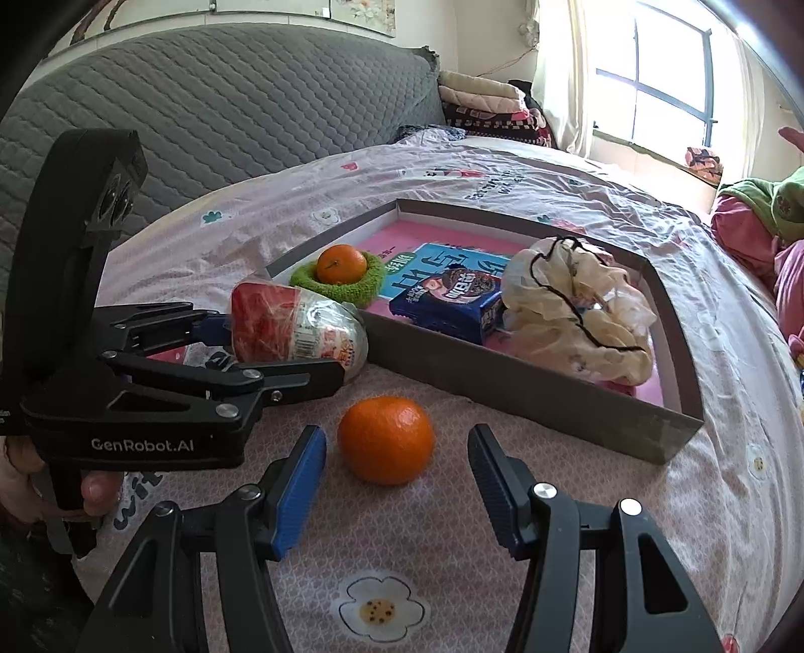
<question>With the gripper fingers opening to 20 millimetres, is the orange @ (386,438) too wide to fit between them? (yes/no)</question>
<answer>yes</answer>
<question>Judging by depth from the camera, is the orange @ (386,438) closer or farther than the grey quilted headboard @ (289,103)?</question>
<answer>closer</answer>
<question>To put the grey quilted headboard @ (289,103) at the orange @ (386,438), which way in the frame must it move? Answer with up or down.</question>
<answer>down</answer>
